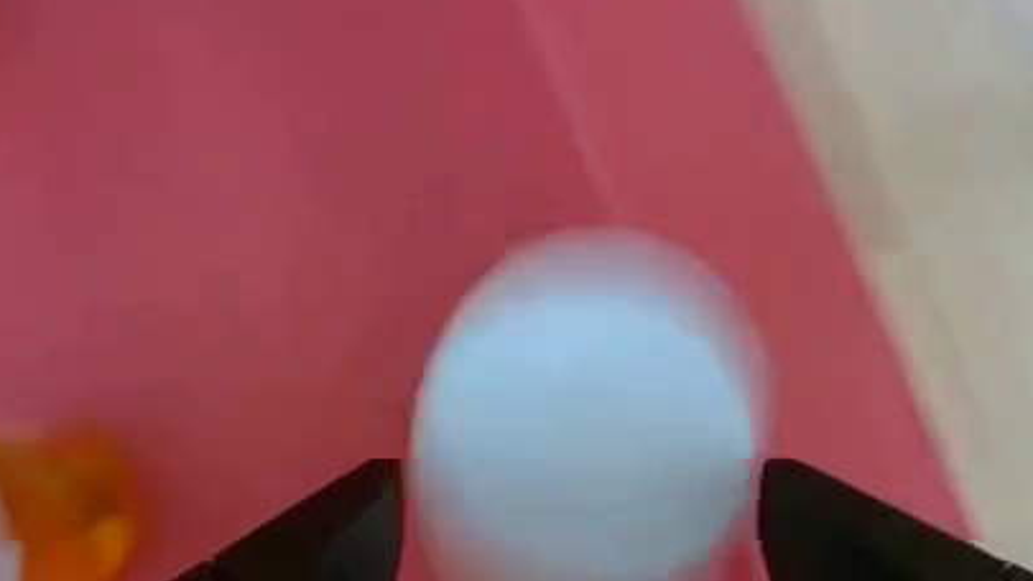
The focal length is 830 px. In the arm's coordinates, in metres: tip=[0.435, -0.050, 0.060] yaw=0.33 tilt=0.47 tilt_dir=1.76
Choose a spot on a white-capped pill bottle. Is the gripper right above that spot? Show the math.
White-capped pill bottle: at (580, 439)
Going straight down, the gripper lands at: (588, 499)
Gap right in the picture ≈ -0.003 m
Gap up in the picture ≈ 0.007 m
Picture right, in the arm's axes = (cos(yaw), sin(yaw)) = (cos(0.33), sin(0.33)) = (0.946, 0.324)
Picture up, in the arm's axes = (-sin(yaw), cos(yaw)) = (-0.324, 0.946)
Move = gap right · picture right + gap up · picture up = -0.003 · (0.946, 0.324) + 0.007 · (-0.324, 0.946) = (-0.005, 0.006) m
New position = tip + move = (0.435, -0.050) + (-0.005, 0.006) = (0.430, -0.044) m
Length of the move = √((-0.005)² + 0.006²) = 0.008 m
Lined up (within 0.02 m)? 0.008 < 0.02, so yes
